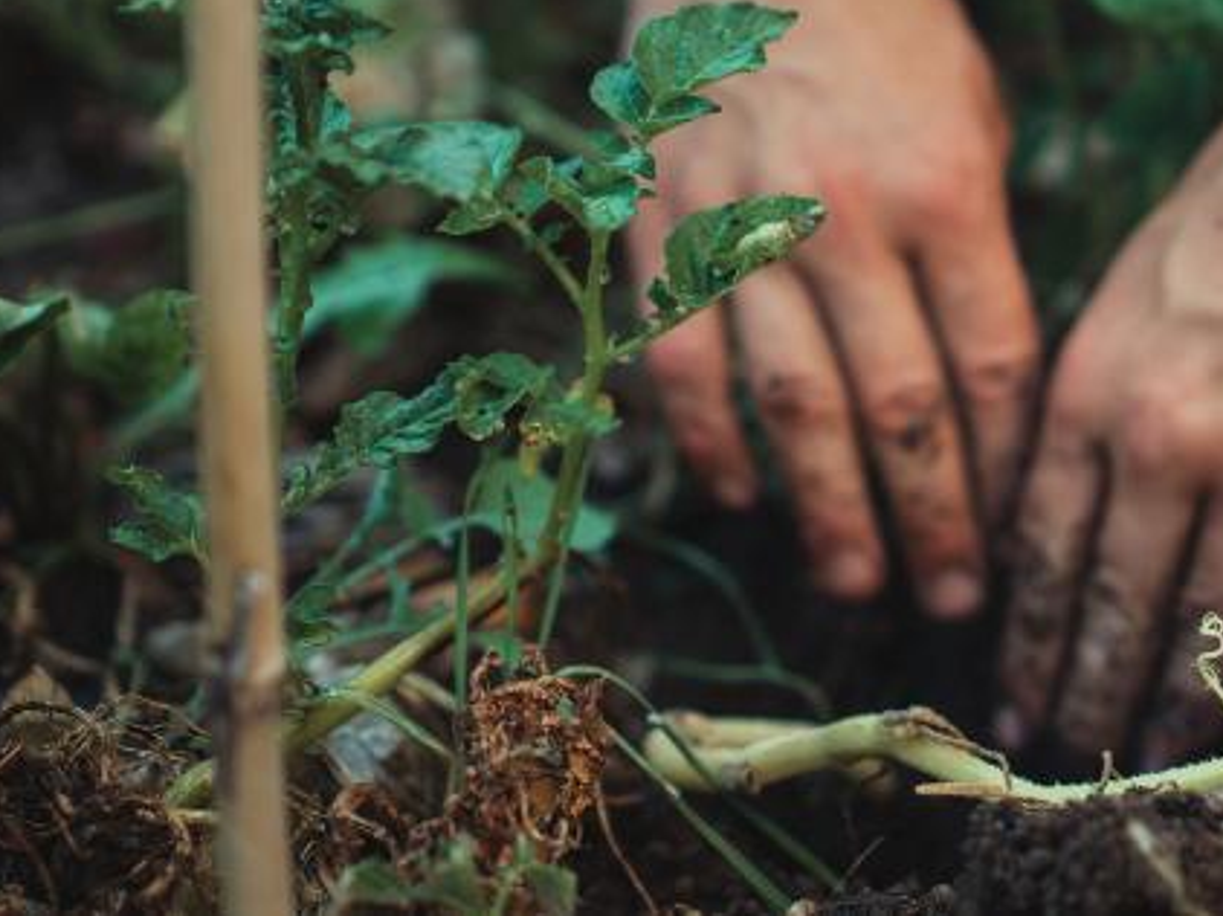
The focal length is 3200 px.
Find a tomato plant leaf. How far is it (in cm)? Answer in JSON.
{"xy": [728, 247], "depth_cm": 73.4}
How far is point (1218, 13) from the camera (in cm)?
96.1
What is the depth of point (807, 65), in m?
0.920
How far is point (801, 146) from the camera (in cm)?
90.7
